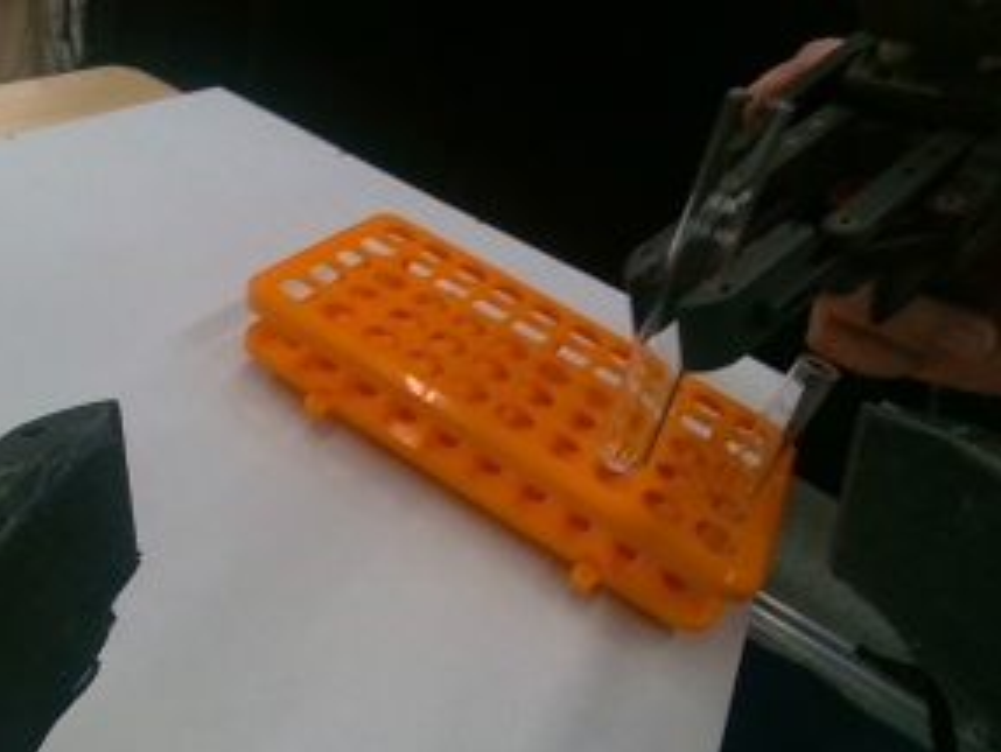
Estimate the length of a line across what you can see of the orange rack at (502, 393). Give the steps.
Real span ≈ 24.4 cm
Edges: (266, 269), (769, 560)
Span in the image = √((769 - 266)² + (560 - 269)²) = 581 px
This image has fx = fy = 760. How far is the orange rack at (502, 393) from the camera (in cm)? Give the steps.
Depth = focal length × real span / span in the image = 760 × 24.4 / 581 = 31.9 cm
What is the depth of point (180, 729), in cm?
23.4
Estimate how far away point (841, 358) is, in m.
0.260
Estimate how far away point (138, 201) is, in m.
0.455
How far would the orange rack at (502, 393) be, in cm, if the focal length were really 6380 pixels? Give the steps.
Depth = focal length × real span / span in the image = 6380 × 24.4 / 581 = 267.9 cm
